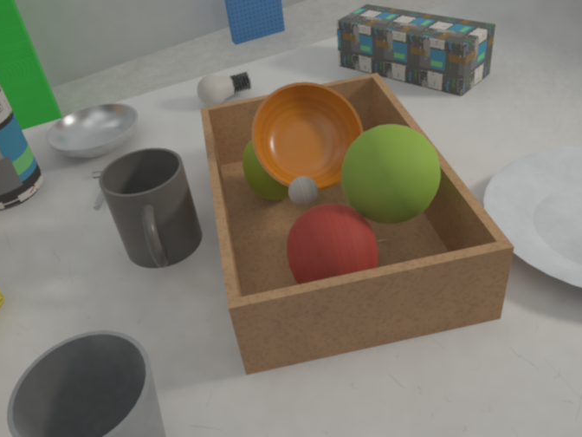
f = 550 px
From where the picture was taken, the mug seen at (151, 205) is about 47.6 centimeters away.
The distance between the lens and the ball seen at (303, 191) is 47.2 centimeters.
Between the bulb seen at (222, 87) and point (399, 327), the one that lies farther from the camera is the bulb seen at (222, 87).
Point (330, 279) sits 38.1 centimeters from the camera.
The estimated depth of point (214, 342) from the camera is 44.5 centimeters.
